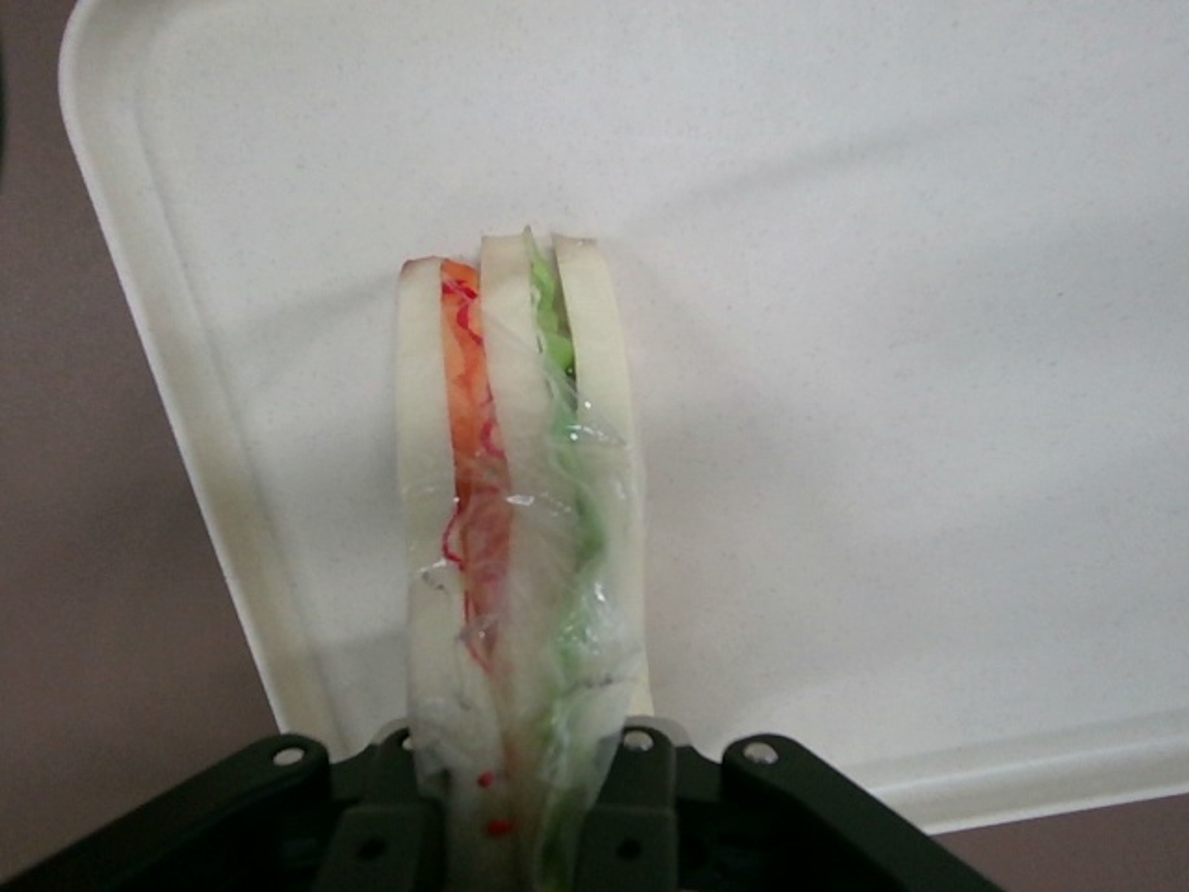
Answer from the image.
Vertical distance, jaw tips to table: 4.7 centimetres
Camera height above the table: 19.4 centimetres
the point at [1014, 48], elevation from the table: 0.0 centimetres
